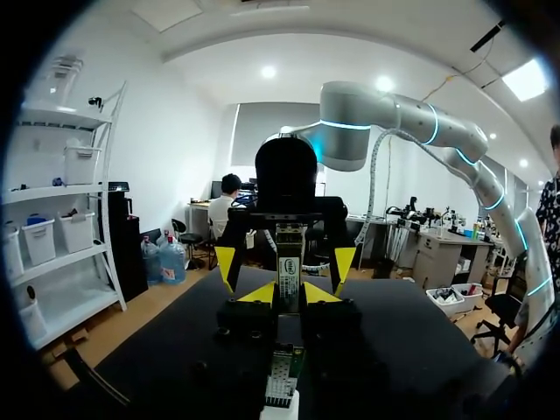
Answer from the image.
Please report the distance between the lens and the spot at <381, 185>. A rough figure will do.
107 in, roughly.
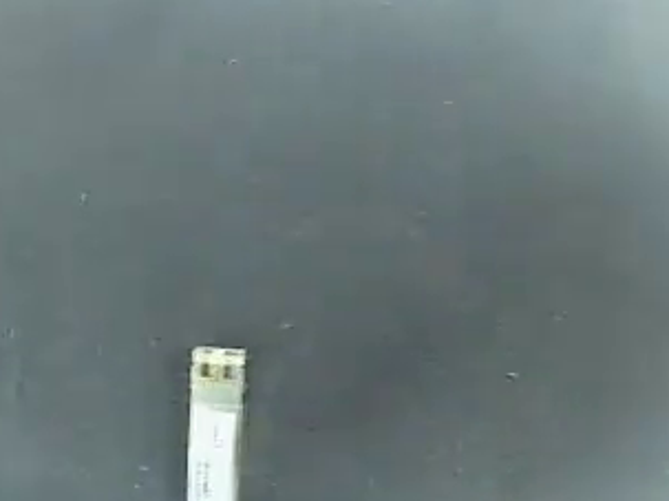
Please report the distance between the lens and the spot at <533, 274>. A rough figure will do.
5 in, roughly.
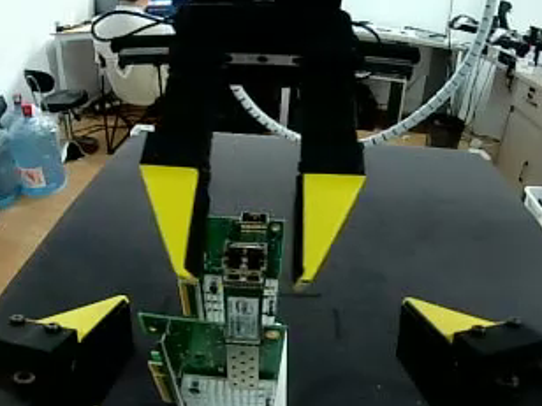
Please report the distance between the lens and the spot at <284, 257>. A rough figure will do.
16 in, roughly.
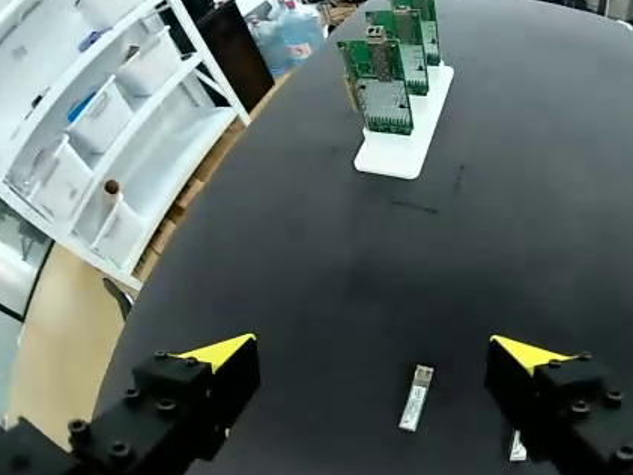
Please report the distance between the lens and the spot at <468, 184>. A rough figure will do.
12 in, roughly.
